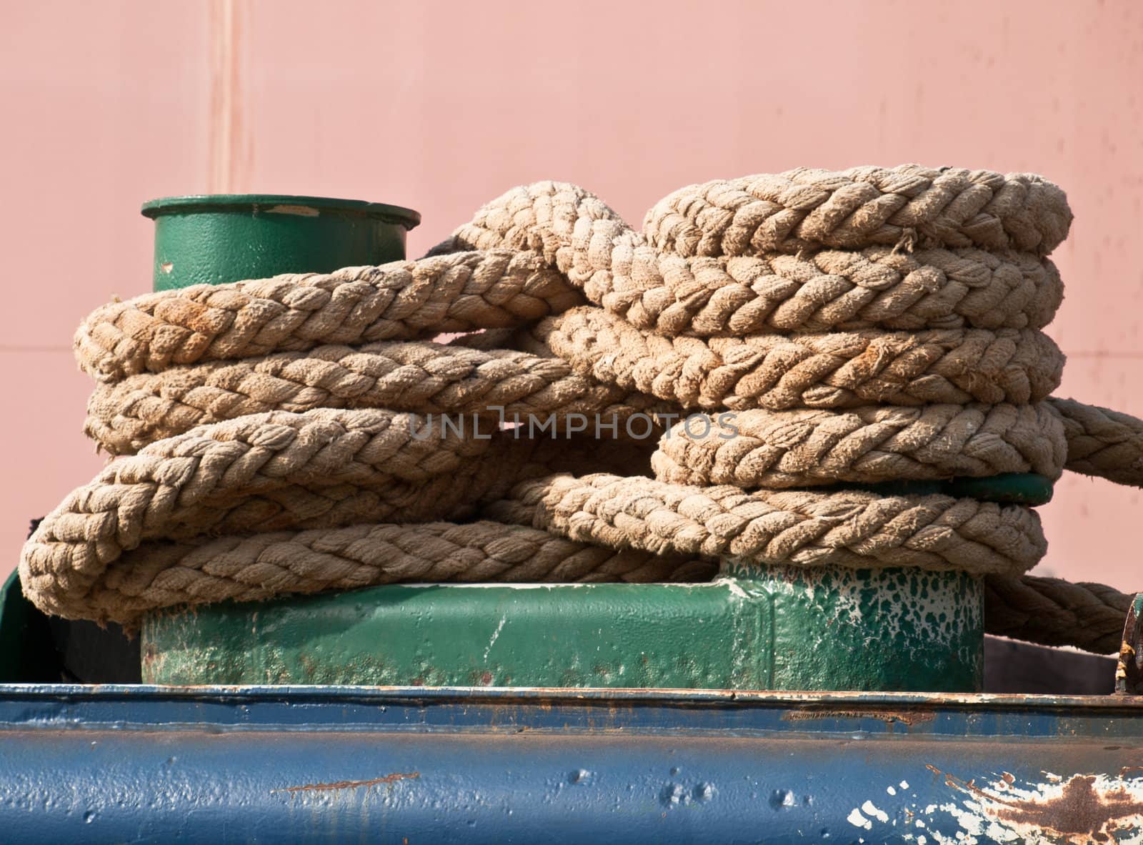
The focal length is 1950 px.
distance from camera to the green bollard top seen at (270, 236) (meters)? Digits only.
2.16

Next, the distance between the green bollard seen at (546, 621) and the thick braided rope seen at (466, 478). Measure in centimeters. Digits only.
26

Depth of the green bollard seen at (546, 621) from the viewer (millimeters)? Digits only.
2000

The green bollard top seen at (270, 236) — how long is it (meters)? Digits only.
0.29

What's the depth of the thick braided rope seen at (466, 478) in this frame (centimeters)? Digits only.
220

